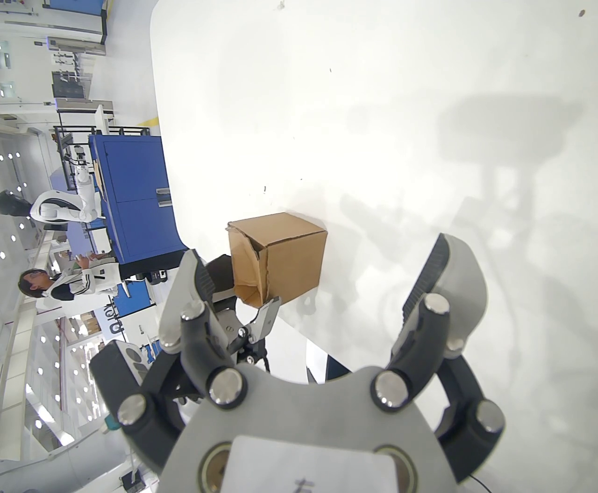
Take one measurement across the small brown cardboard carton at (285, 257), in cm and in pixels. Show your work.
Real size: about 10.3 cm
Edge pixels: (233, 264), (322, 253)
Apparent size = sqrt((322 - 233)^2 + (264 - 253)^2) = 90 px
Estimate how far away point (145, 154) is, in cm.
107.7
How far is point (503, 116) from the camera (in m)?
0.135
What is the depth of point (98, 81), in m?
4.128
